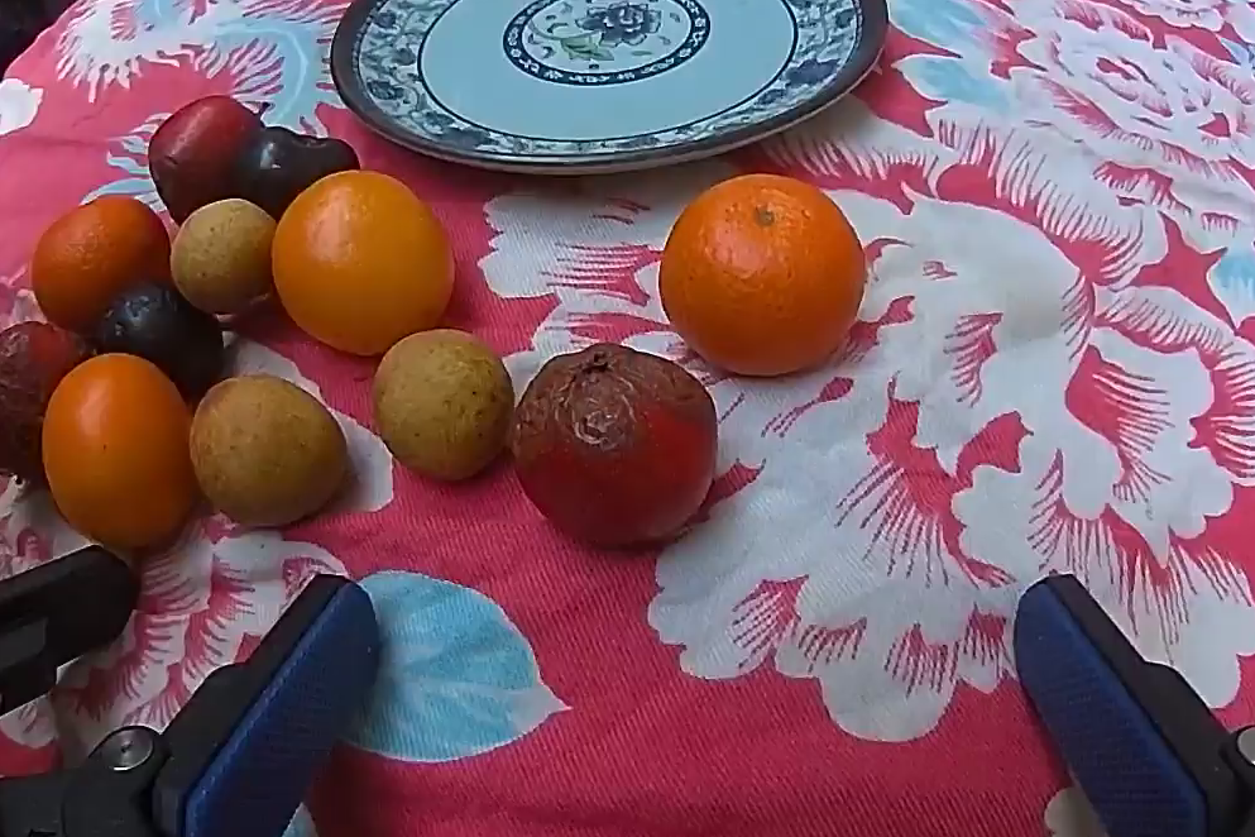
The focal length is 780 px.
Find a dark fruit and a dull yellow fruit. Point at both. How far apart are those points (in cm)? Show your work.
Dark fruit: at (614, 433), depth ≈ 10.4 cm
Dull yellow fruit: at (439, 387), depth ≈ 11.4 cm
Offset across the image ≈ 2.9 cm
Depth offset = 11.4 − 10.4 = 1.0 cm
Total distance = √(offset across the image² + depth offset²) = √(2.9² + 1.0²) = 3.1 cm
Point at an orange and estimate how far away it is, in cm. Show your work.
Position in the image: (761, 268)
Opposite edges: (660, 274), (865, 274)
Size in pixels = 865 − 660 = 205 px
Actual size ≈ 3.3 cm
Distance from the camera = focal length × actual size / size in pixels = 780 × 3.3 / 205 = 12.6 cm
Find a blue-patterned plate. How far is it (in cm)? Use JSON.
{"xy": [585, 34], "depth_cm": 19.7}
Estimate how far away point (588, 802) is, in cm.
9.6
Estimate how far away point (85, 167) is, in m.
0.179
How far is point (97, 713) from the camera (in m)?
0.094
